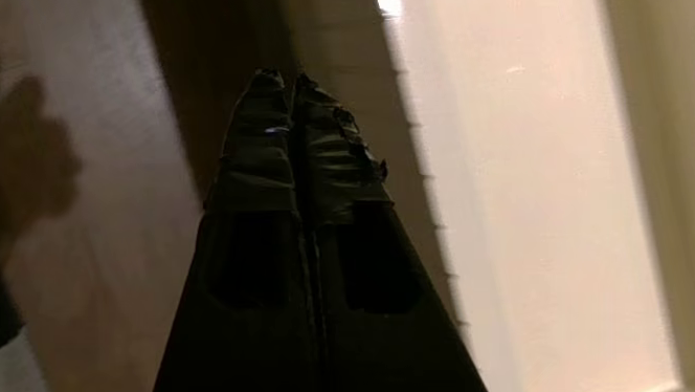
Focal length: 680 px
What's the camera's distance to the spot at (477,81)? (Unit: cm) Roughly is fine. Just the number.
39
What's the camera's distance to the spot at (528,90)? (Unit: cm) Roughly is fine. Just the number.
40
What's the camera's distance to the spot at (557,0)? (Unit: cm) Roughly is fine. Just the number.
40
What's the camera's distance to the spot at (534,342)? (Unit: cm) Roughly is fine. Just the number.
45
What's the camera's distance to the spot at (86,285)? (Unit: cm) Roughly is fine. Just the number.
63
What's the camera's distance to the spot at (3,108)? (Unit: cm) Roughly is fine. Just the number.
57
